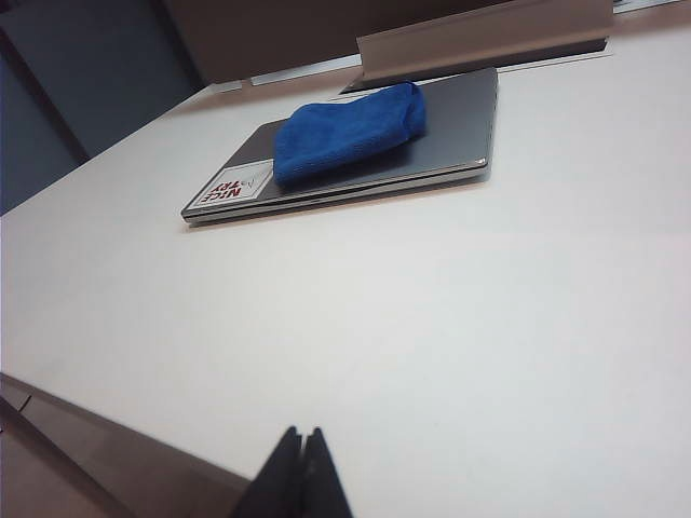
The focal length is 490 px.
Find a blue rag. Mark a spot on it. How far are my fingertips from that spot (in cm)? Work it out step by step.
Where the fingertips would meet: at (305, 448), depth: about 9.6 cm
Blue rag: at (325, 137), depth: about 50.0 cm
Forward = object depth - fingertip depth = 50.0 - 9.6 = 40.4 cm
Right of the fingertips: about -1.8 cm
Down from the fingertips: about -15.9 cm
Straight-line distance = sqrt(forward^2 + right^2 + down^2) = sqrt(40.4^2 + (-1.8)^2 + (-15.9)^2) = 43.5 cm
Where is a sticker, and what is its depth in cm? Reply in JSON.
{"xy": [235, 183], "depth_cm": 54.0}
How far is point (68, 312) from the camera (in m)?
0.459
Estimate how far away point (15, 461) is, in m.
1.411
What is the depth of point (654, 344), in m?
0.237
